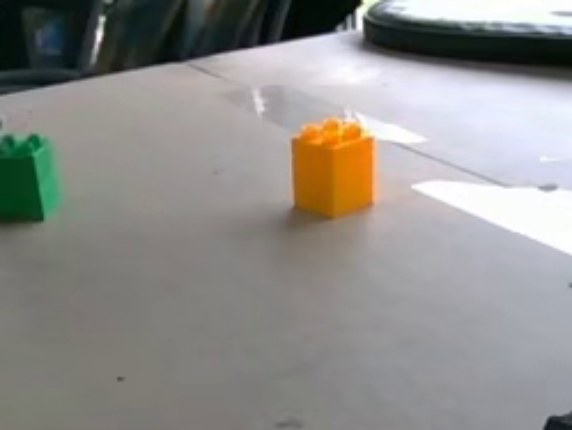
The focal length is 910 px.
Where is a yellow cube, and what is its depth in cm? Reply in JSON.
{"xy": [334, 157], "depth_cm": 44.6}
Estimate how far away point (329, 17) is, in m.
1.09
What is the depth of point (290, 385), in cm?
32.7
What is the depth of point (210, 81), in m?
0.77
